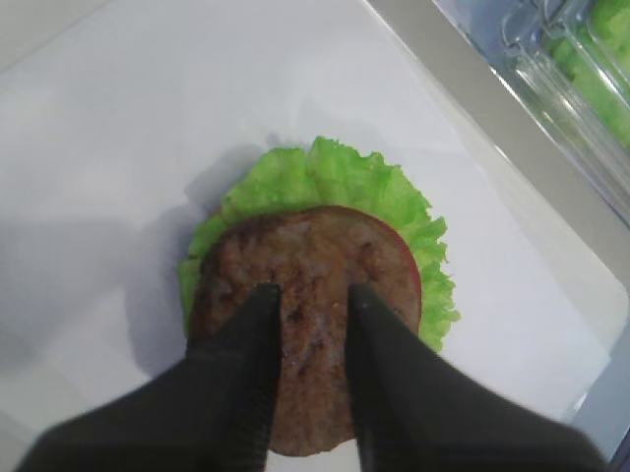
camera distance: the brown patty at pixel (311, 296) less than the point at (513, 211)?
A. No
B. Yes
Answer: B
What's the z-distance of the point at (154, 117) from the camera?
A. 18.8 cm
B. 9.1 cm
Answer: A
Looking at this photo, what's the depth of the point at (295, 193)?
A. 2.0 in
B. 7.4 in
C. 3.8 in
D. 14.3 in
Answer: B
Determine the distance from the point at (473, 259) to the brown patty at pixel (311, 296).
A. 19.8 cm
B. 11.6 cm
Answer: B
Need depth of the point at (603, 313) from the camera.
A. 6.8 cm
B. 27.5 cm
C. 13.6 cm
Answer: B
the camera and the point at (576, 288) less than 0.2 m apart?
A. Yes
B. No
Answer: B
